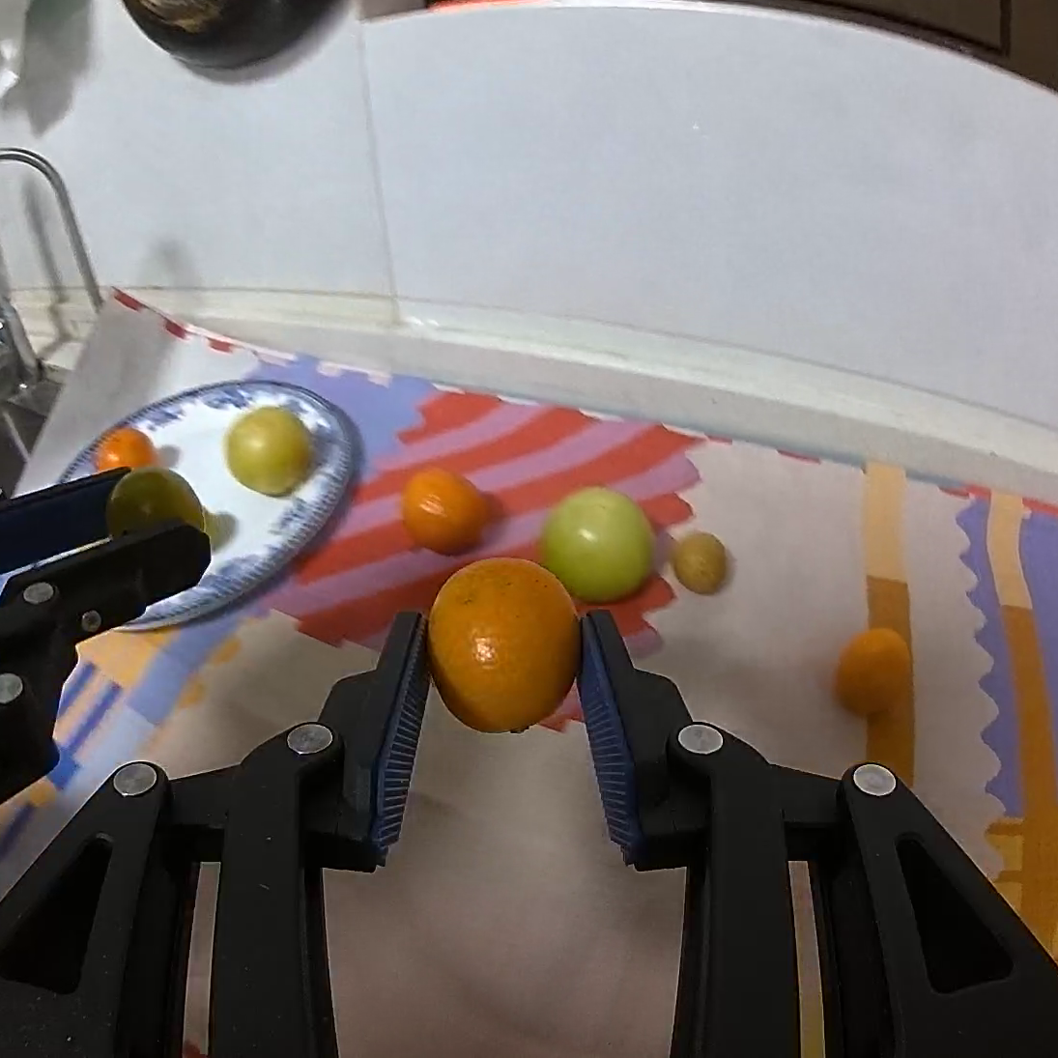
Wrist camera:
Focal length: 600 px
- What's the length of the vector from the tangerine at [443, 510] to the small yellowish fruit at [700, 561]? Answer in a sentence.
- The segment joining the tangerine at [443, 510] and the small yellowish fruit at [700, 561] has a length of 12cm.
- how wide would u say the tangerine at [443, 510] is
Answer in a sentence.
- The tangerine at [443, 510] is roughly 4cm across.
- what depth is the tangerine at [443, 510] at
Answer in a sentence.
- In this image, the depth of the tangerine at [443, 510] is roughly 27cm.
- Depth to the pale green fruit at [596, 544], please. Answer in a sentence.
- In camera coordinates, the pale green fruit at [596, 544] has a depth of 24cm.
